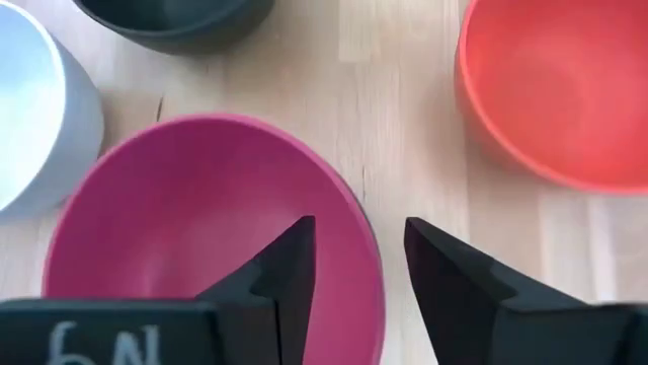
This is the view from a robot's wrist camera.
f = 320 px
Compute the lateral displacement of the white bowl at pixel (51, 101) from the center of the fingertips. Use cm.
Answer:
23 cm left to line up with the white bowl.
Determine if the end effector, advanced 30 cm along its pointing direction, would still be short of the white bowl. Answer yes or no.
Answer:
no
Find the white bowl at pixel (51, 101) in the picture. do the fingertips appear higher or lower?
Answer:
The fingertips are lower in the picture.
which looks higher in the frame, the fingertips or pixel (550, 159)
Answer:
In the frame, pixel (550, 159) appears higher than the fingertips.
